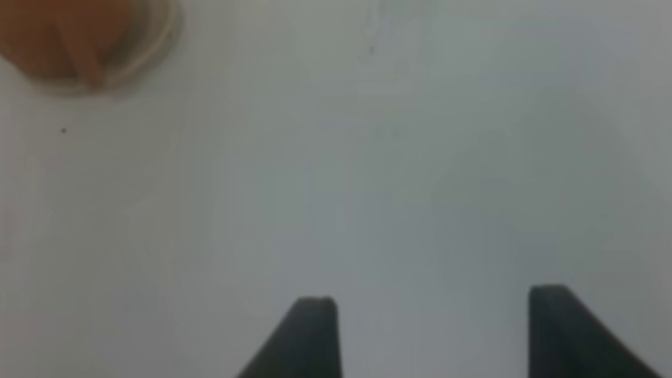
Given the gripper's current pointing direction, how far ahead of the fingertips is the coaster at pixel x=152, y=24?
Answer: 413 mm.
Looking at the image, is the coaster at pixel x=152, y=24 situated on the gripper's left or right?
Answer: Left.
